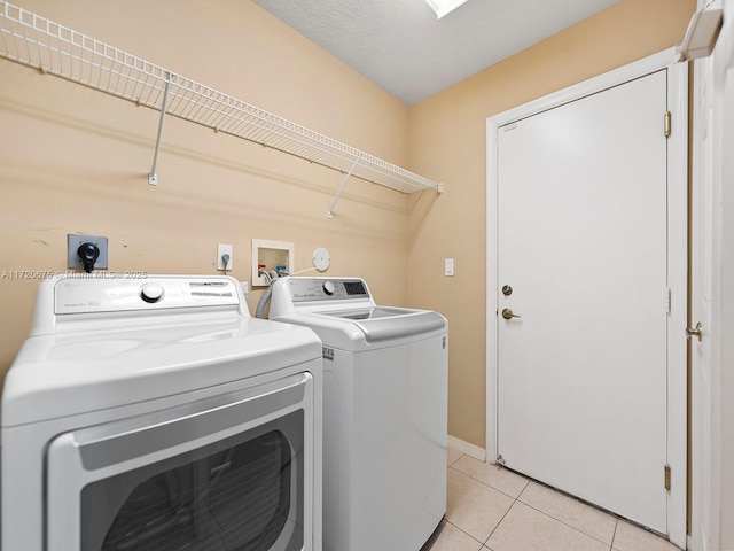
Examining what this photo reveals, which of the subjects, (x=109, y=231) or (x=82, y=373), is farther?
(x=109, y=231)

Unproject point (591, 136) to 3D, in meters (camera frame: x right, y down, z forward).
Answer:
(1.19, -0.74, 1.63)

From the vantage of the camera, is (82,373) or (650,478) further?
(650,478)

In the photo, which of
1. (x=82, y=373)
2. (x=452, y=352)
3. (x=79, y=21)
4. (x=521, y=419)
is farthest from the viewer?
(x=452, y=352)

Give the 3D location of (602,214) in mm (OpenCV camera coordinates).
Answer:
(1219, -317, 1589)

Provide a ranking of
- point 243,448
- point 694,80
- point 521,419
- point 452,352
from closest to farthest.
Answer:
1. point 243,448
2. point 694,80
3. point 521,419
4. point 452,352

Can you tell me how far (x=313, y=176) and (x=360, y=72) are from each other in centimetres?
88

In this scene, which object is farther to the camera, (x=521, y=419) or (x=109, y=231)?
(x=521, y=419)

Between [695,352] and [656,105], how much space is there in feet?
3.73

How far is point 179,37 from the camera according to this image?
4.40 ft

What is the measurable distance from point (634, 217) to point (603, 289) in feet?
1.24

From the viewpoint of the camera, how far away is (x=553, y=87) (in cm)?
177

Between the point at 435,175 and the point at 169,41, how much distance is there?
1714 mm

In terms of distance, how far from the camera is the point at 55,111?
1.08m

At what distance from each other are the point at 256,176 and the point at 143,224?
57cm

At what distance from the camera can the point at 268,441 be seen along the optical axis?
2.61 feet

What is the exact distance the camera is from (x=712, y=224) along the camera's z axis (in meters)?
0.80

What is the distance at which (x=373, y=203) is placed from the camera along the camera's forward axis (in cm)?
224

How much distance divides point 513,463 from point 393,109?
8.53 feet

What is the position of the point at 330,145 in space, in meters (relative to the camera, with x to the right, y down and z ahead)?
(-0.19, -0.70, 1.64)

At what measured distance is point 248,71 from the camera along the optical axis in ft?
5.13

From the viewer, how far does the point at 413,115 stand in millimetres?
2502

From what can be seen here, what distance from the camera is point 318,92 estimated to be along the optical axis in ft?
6.15
